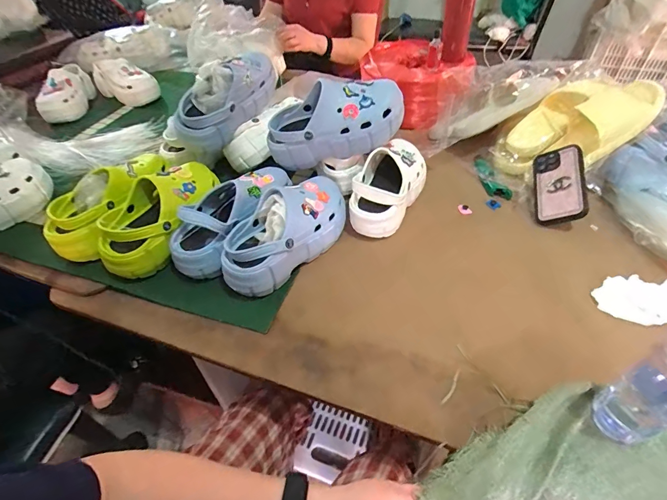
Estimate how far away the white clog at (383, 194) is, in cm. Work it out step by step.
Edges: (412, 144), (357, 233)
Physical size across the line of sight ≈ 20.1 cm
Apparent size = sqrt((412 - 357)^2 + (233 - 144)^2) = 105 px
Focal length ≈ 370 px
Distance = focal length * physical size / apparent size = 370 * 20.1 / 105 = 70.8 cm
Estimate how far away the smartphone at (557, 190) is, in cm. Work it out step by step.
Edges: (560, 148), (560, 223)
Physical size across the line of sight ≈ 14.1 cm
Apparent size = 223 - 148 = 75 px
Distance = focal length * physical size / apparent size = 370 * 14.1 / 75 = 69.6 cm
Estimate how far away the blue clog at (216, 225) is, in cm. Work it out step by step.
Edges: (273, 167), (187, 277)
Physical size across the line of sight ≈ 23.5 cm
Apparent size = sqrt((273 - 187)^2 + (277 - 167)^2) = 140 px
Distance = focal length * physical size / apparent size = 370 * 23.5 / 140 = 62.1 cm
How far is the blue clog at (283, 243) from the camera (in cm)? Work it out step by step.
Edges: (223, 278), (338, 187)
Physical size across the line of sight ≈ 24.9 cm
Apparent size = sqrt((338 - 223)^2 + (278 - 187)^2) = 147 px
Distance = focal length * physical size / apparent size = 370 * 24.9 / 147 = 62.7 cm
